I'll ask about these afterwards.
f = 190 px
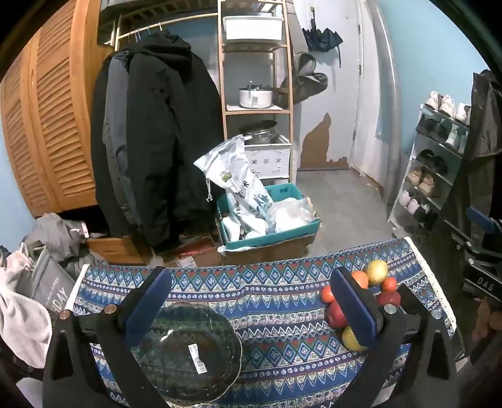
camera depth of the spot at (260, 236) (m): 0.671
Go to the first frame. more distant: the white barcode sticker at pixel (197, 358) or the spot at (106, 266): spot at (106, 266)
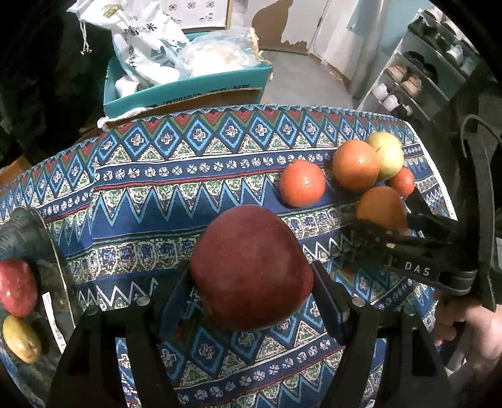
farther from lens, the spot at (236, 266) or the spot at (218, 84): spot at (218, 84)
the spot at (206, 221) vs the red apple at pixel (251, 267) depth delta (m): 0.093
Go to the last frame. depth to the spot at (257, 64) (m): 0.315
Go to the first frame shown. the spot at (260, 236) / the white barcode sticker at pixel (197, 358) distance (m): 0.449
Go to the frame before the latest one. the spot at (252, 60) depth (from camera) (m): 0.804
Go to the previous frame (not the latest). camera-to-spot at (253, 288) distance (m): 0.437
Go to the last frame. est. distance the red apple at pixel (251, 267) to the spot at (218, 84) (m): 0.367
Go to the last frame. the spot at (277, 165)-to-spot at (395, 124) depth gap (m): 0.083
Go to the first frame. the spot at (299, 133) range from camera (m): 1.135
